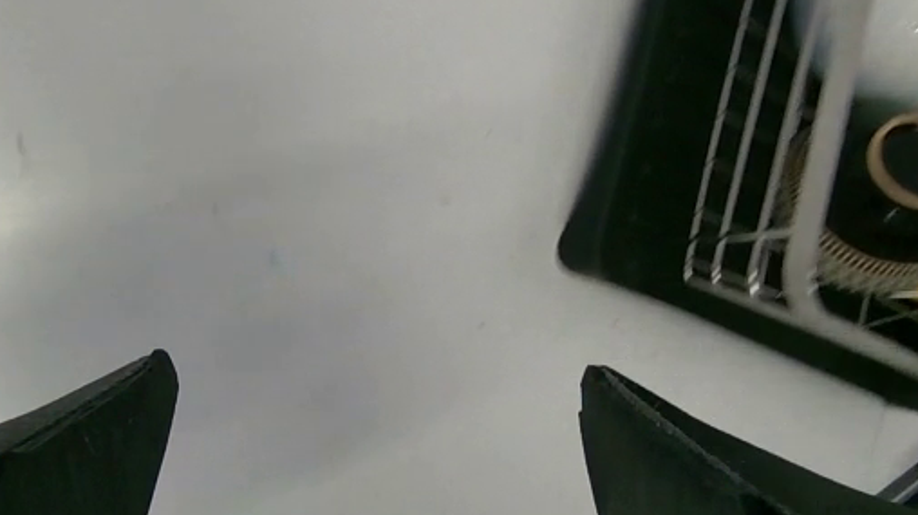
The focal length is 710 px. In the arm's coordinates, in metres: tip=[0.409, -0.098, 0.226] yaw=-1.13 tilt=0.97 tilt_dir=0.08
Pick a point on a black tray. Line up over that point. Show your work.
Black tray: pixel (629, 226)
Spot straight below the gripper: (192, 330)
Error right in the picture ≈ 0.238 m
Error up in the picture ≈ 0.058 m
Picture right, in the arm's axes = (cos(yaw), sin(yaw)) = (cos(-1.13), sin(-1.13)) = (0.427, -0.904)
Picture up, in the arm's axes = (-sin(yaw), cos(yaw)) = (0.904, 0.427)
Move = error right × picture right + error up × picture up = 0.238 × (0.427, -0.904) + 0.058 × (0.904, 0.427) = (0.154, -0.190) m
Goal = tip + move = (0.409, -0.098) + (0.154, -0.190) = (0.563, -0.288) m
Distance to move = √(0.154² + (-0.190)²) = 0.245 m
Lined up already (within 0.02 m)? 0.245 ≥ 0.02, so no
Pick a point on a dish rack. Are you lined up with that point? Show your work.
Dish rack: pixel (682, 221)
Spot straight below the gripper: (192, 330)
Error right in the picture ≈ 0.278 m
Error up in the picture ≈ 0.064 m
Picture right, in the arm's axes = (cos(yaw), sin(yaw)) = (cos(-1.13), sin(-1.13)) = (0.427, -0.904)
Picture up, in the arm's axes = (-sin(yaw), cos(yaw)) = (0.904, 0.427)
Move = error right × picture right + error up × picture up = 0.278 × (0.427, -0.904) + 0.064 × (0.904, 0.427) = (0.177, -0.224) m
Goal = tip + move = (0.409, -0.098) + (0.177, -0.224) = (0.586, -0.322) m
Distance to move = √(0.177² + (-0.224)²) = 0.285 m
Lined up (within 0.02 m)? 0.285 ≥ 0.02, so no
